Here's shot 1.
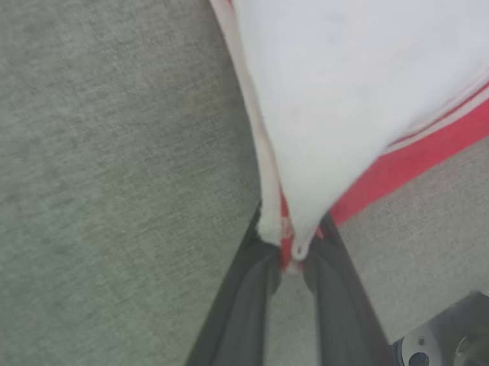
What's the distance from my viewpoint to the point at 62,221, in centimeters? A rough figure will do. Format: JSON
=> {"estimate_cm": 11}
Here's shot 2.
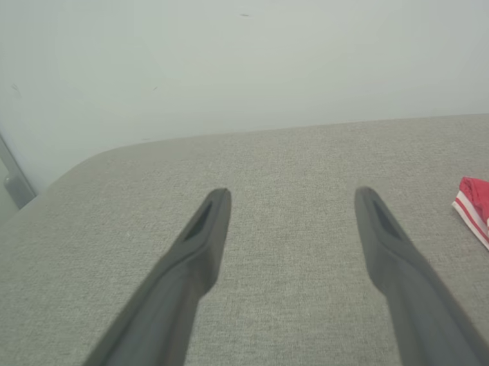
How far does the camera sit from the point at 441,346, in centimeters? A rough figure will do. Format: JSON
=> {"estimate_cm": 5}
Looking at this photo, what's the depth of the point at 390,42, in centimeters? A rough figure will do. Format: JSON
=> {"estimate_cm": 56}
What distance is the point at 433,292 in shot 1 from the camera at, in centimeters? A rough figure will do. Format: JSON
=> {"estimate_cm": 13}
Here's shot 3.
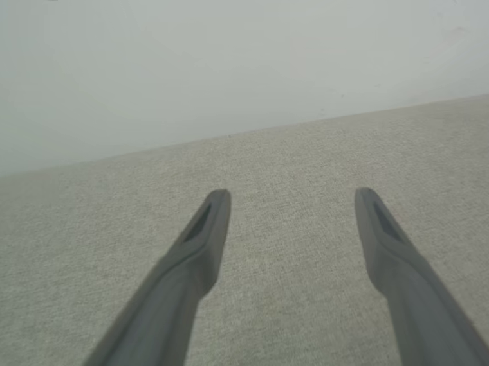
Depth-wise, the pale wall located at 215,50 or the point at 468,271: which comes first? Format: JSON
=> {"estimate": "point at 468,271"}
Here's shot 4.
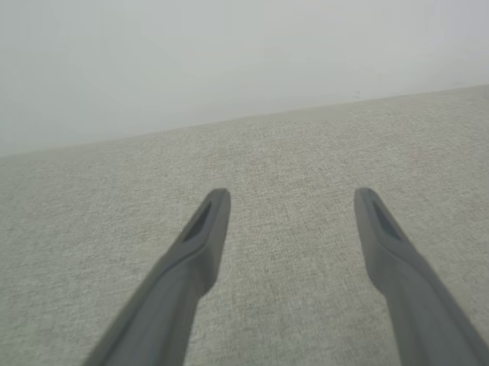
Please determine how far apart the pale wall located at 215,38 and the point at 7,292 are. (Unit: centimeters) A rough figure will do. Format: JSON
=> {"estimate_cm": 39}
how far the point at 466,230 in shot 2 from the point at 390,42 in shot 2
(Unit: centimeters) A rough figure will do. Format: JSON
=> {"estimate_cm": 46}
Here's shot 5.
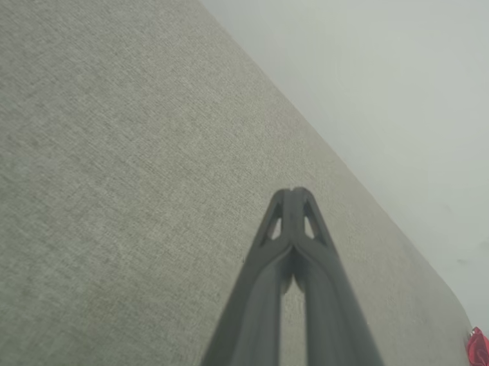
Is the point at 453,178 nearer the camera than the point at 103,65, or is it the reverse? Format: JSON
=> {"estimate": "point at 103,65"}
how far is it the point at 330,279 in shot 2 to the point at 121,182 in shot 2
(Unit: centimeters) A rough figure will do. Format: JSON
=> {"estimate_cm": 31}
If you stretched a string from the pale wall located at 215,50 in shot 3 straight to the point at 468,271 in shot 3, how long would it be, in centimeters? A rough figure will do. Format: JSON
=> {"estimate_cm": 46}
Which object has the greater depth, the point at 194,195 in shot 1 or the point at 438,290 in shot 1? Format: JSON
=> {"estimate": "point at 438,290 in shot 1"}
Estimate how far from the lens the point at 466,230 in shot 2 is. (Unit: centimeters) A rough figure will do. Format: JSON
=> {"estimate_cm": 24}
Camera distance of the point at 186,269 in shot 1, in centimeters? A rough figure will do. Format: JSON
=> {"estimate_cm": 12}
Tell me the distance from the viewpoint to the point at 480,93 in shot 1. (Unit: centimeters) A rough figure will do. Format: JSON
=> {"estimate_cm": 10}
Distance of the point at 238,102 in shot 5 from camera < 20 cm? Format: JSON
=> {"estimate": false}
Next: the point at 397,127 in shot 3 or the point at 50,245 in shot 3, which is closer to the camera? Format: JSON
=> {"estimate": "point at 50,245 in shot 3"}
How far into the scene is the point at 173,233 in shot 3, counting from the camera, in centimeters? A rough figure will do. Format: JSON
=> {"estimate_cm": 25}
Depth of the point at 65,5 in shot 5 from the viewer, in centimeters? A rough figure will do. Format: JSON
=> {"estimate_cm": 23}
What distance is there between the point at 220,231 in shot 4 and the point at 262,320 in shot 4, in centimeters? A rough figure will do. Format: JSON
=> {"estimate_cm": 8}
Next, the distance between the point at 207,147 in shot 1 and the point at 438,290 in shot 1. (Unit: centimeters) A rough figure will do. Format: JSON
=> {"estimate_cm": 12}
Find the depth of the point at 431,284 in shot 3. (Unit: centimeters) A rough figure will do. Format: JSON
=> {"estimate_cm": 6}
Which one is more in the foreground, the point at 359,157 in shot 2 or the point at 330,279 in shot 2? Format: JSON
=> {"estimate": "point at 330,279 in shot 2"}
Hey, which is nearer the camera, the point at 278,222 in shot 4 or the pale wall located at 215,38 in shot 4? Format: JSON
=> {"estimate": "point at 278,222 in shot 4"}
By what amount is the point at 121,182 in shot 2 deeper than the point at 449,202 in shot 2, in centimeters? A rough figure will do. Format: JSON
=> {"estimate_cm": 17}
